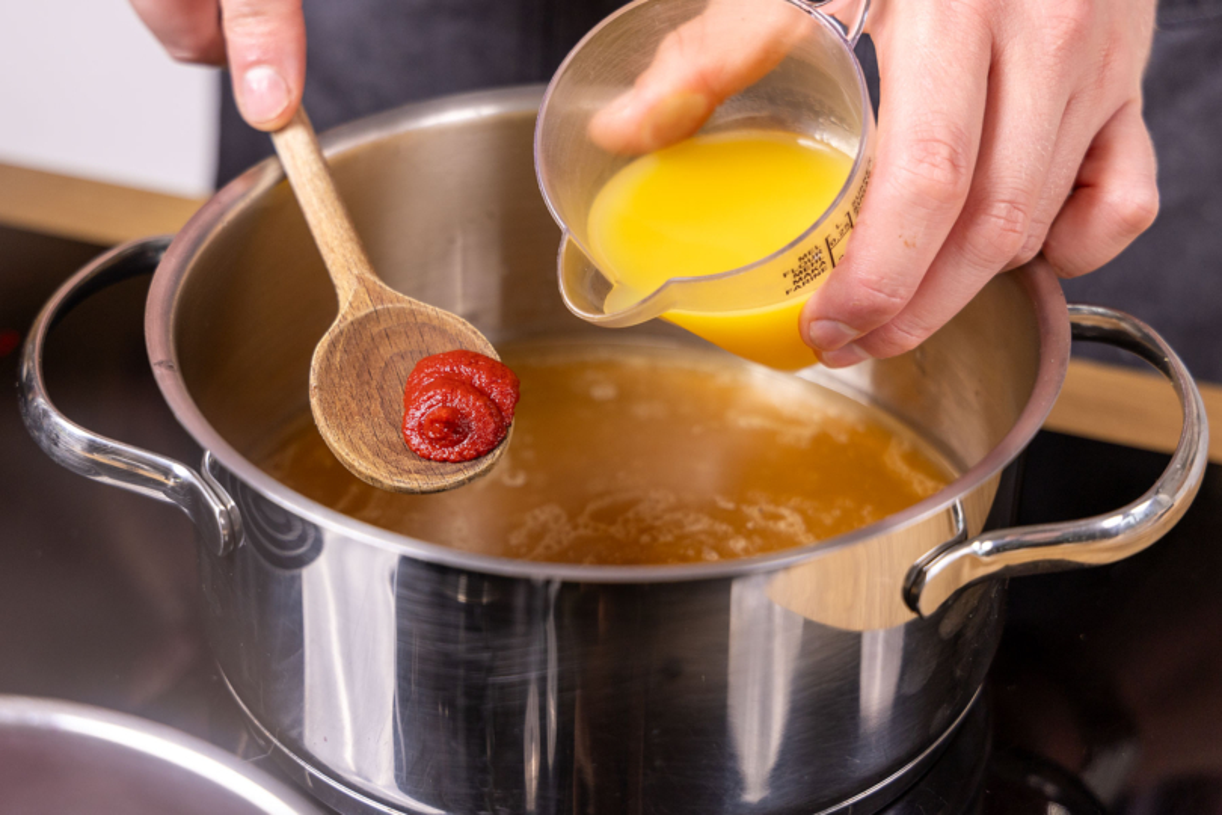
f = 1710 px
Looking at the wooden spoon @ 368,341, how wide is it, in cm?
roughly 4.5 cm
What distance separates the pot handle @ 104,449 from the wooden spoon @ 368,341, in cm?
roughly 9.6 cm
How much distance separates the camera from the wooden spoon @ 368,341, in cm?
roughly 48.6 cm
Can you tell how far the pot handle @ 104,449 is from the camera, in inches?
roughly 16.2 in
